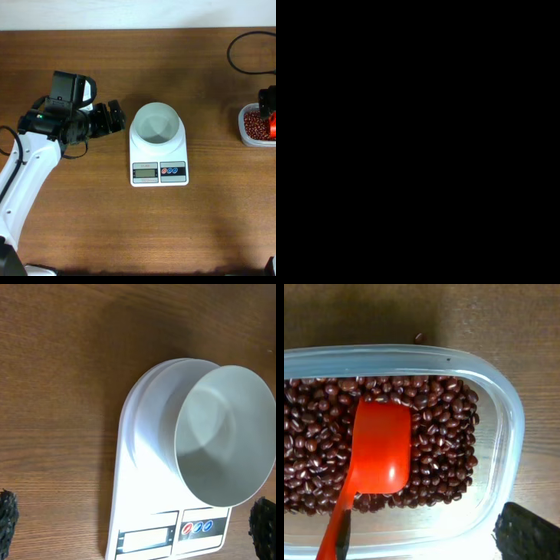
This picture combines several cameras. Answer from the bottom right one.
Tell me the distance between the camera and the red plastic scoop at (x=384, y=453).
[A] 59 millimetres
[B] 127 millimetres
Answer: [B]
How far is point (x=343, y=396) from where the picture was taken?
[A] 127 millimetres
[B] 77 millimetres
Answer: [A]
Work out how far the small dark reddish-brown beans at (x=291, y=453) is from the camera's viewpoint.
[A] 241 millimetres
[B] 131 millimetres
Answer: [B]
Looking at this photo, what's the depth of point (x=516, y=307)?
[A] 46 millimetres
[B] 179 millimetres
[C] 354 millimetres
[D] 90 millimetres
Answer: [B]
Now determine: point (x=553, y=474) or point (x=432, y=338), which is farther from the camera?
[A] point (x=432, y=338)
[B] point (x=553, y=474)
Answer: [B]
